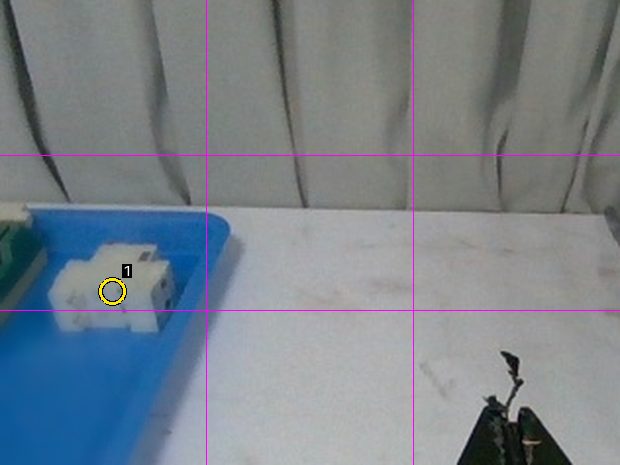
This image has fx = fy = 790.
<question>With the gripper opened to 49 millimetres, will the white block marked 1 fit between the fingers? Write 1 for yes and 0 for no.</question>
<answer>0</answer>
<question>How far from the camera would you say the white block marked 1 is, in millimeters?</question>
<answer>Roughly 582 millimetres.</answer>
